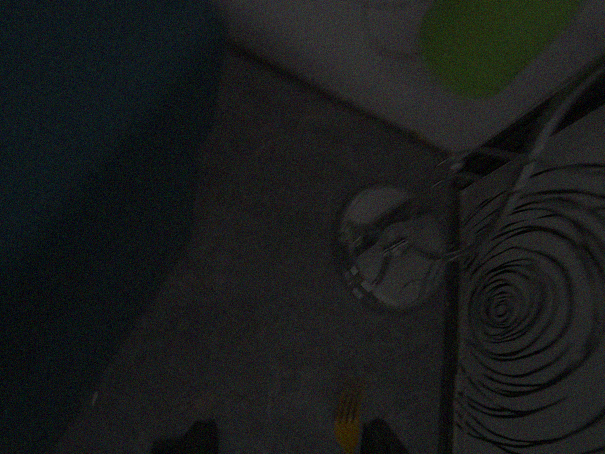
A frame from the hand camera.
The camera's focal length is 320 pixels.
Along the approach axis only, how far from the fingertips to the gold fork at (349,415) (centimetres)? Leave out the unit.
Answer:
15.8
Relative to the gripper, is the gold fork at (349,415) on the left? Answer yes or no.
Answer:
No
